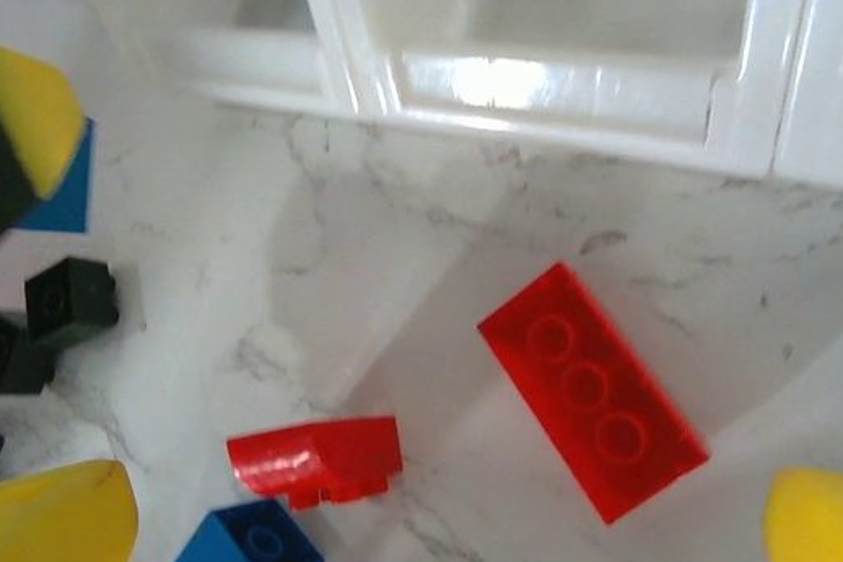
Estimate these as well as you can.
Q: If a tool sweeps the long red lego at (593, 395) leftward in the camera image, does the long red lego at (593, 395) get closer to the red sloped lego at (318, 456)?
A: Yes.
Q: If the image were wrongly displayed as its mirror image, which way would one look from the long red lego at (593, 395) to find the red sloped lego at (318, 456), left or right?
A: Right.
